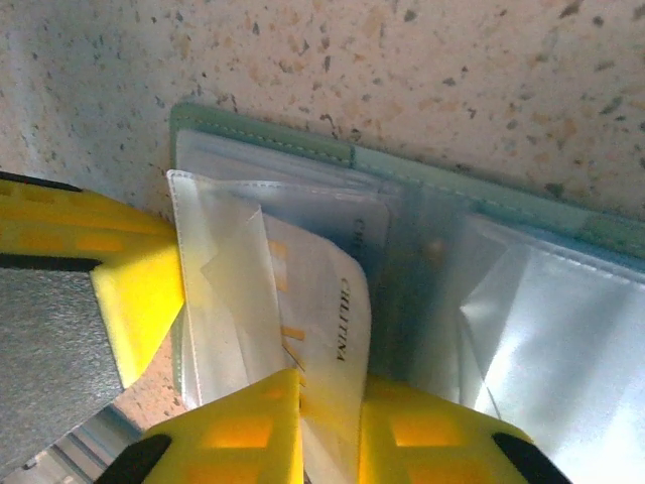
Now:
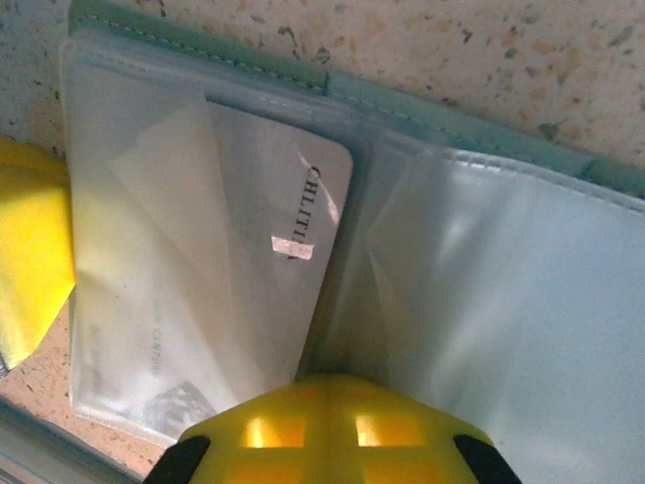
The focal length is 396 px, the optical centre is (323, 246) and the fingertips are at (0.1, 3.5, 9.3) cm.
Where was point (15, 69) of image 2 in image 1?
[136, 156]
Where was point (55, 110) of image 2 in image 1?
[161, 184]
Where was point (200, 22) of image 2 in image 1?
[262, 115]
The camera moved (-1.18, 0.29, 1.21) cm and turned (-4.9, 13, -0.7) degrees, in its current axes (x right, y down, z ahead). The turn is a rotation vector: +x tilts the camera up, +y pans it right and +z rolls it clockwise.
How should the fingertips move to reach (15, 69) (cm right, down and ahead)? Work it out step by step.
Same point in image 1: (136, 156)
Lens distortion: small
Corrected for the turn = (136, 156) rotated by (4.9, -13, 0.7) degrees = (5, 99)
Shift in y = 99 - 69 = 30 px
Pixels from centre = 99 - 246 = -147 px
Depth = (focal length · move down - pixels from centre · move ahead) / shift = (396 · 0.29 - (-147) · 1.21) / 30 = (114.84 - (-177.87)) / 30 = 292.71 / 30 = 9.8 cm
Right of the camera = (x - centre x) · depth / focal length = (15 - 323) · 9.8 / 396 = -7.6 cm
Down from the camera = (y - centre y) · depth / focal length = (69 - 246) · 9.8 / 396 = -4.4 cm
From the fingertips = (right, down, depth) - fingertips = (-7.6, -4.4, 9.8) - (0.1, 3.5, 9.3) = (-7.7, -7.9, 0.5) cm
If I closed now, would that point be between the fingertips? no
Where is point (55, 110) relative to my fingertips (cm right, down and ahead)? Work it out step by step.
Same point in image 1: (161, 184)
Lens distortion: small
Corrected for the turn = (161, 184) rotated by (4.9, -13, 0.7) degrees = (40, 135)
Shift in y = 135 - 110 = 25 px
Pixels from centre = 135 - 246 = -111 px
Depth = (focal length · move down - pixels from centre · move ahead) / shift = (396 · 0.29 - (-111) · 1.21) / 25 = (114.84 - (-134.31)) / 25 = 249.15 / 25 = 10.0 cm
Right of the camera = (x - centre x) · depth / focal length = (55 - 323) · 10.0 / 396 = -6.8 cm
Down from the camera = (y - centre y) · depth / focal length = (110 - 246) · 10.0 / 396 = -3.4 cm
From the fingertips = (right, down, depth) - fingertips = (-6.8, -3.4, 10.0) - (0.1, 3.5, 9.3) = (-6.9, -6.9, 0.7) cm
If I closed now, would that point be between the fingertips? no
